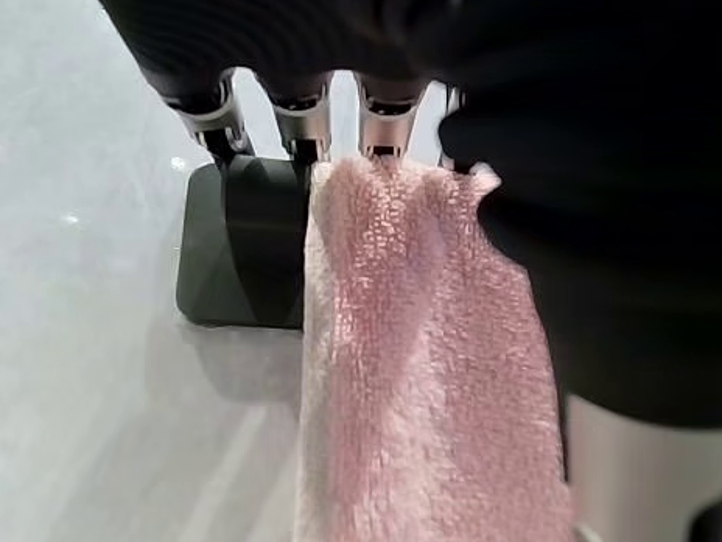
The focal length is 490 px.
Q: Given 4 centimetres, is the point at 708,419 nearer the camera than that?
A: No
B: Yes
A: A
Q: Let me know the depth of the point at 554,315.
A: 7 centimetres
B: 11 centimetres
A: A
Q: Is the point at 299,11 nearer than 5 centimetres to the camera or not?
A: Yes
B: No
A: B
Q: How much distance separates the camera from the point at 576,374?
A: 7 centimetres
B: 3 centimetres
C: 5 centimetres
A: A
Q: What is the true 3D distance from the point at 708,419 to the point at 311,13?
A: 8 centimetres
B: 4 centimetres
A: A
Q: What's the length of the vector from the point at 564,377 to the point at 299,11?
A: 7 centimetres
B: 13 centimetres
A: A
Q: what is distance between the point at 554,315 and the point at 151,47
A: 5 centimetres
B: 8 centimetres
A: B
